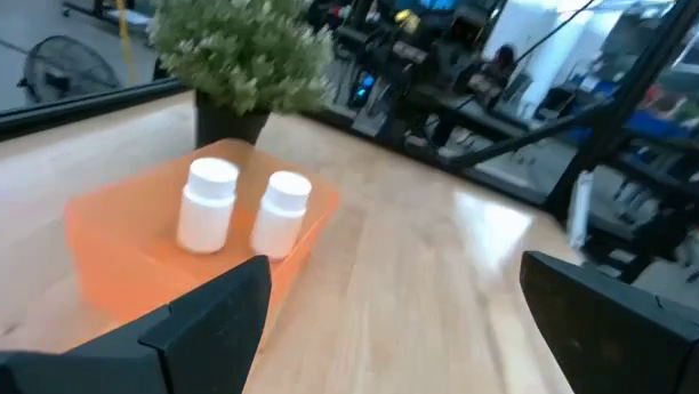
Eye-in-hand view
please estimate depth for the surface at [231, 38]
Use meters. It's about 0.347 meters away.
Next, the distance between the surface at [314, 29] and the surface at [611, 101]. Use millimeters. 565 millimeters
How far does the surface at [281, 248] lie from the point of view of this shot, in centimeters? I'd estimate 33.3 centimeters.
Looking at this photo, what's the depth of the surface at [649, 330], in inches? I'd say 2.5 inches.
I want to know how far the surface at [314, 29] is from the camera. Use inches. The camera is 16.4 inches from the surface at [314, 29].
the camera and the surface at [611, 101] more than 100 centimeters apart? no
